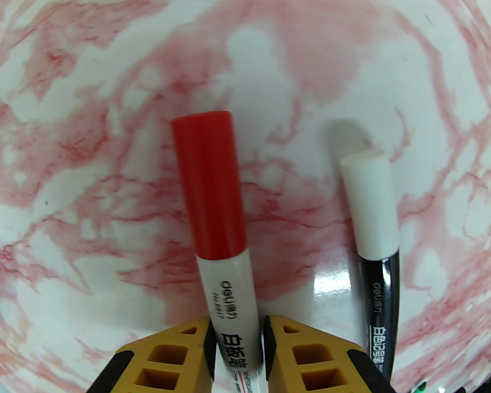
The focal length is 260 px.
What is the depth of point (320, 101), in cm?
7.1
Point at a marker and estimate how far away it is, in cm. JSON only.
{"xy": [203, 137], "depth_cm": 6.2}
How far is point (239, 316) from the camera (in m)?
0.074
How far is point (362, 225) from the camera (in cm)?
6.9
